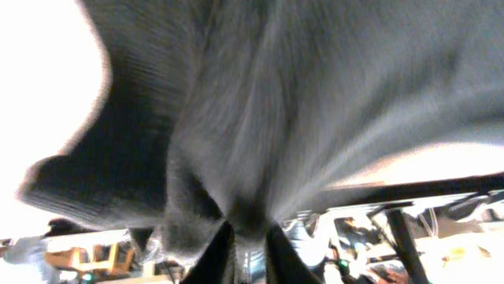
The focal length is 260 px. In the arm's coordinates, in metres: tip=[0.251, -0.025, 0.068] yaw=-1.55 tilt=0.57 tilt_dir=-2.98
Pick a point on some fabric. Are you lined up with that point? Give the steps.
Fabric: at (272, 91)
Going straight down, the gripper lands at: (239, 80)
Offset right in the picture ≈ 0.018 m
Offset up in the picture ≈ -0.010 m
Picture right, in the arm's axes = (cos(yaw), sin(yaw)) = (cos(-1.55), sin(-1.55)) = (0.021, -1.000)
Picture up, in the arm's axes = (-sin(yaw), cos(yaw)) = (1.000, 0.021)
Move = offset right × picture right + offset up × picture up = 0.018 × (0.021, -1.000) + (-0.010) × (1.000, 0.021) = (-0.010, -0.018) m
New position = tip + move = (0.251, -0.025) + (-0.010, -0.018) = (0.241, -0.043) m
Distance to move = √((-0.010)² + (-0.018)²) = 0.021 m
Lined up (within 0.02 m)? 0.021 ≥ 0.02, so no
